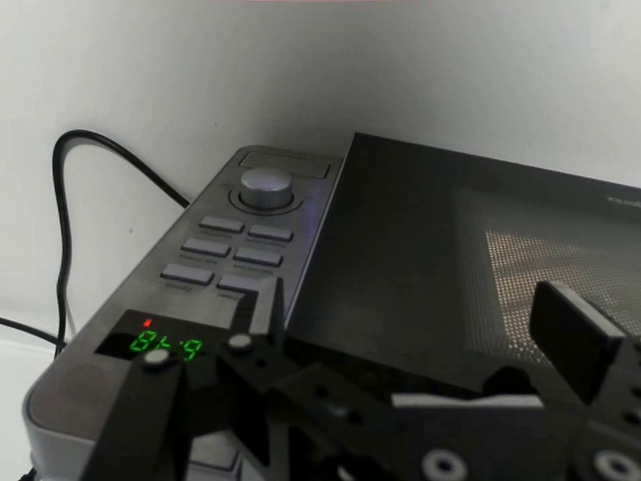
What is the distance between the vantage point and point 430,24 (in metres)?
0.29

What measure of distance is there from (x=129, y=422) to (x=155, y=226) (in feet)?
1.17

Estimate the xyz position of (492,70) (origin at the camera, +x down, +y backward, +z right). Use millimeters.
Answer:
(-110, -297, 111)

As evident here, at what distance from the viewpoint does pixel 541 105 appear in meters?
0.30

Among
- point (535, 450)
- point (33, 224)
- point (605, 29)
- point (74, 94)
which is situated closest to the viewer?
point (535, 450)

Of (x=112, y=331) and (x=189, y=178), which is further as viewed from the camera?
(x=189, y=178)

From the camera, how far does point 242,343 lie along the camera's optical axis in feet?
0.37

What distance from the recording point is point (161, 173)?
0.39 metres

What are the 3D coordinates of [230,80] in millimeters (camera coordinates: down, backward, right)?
(-116, -331, -66)

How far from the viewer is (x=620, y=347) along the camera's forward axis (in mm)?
115

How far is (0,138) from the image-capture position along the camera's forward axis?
396 millimetres

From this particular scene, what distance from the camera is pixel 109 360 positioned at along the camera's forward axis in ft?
0.55

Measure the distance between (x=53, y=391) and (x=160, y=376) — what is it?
0.08 m

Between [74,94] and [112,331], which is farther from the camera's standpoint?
[74,94]

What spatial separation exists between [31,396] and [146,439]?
0.10 metres

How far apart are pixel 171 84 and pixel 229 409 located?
292 mm

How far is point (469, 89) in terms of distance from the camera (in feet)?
1.00

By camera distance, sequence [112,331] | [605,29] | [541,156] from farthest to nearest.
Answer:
1. [541,156]
2. [605,29]
3. [112,331]

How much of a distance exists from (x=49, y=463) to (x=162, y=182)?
0.27 meters

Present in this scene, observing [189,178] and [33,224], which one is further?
[33,224]

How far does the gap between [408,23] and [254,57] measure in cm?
10.7

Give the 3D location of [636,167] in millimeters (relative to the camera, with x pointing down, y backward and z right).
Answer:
(-50, -315, 216)

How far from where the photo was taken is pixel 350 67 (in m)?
0.31
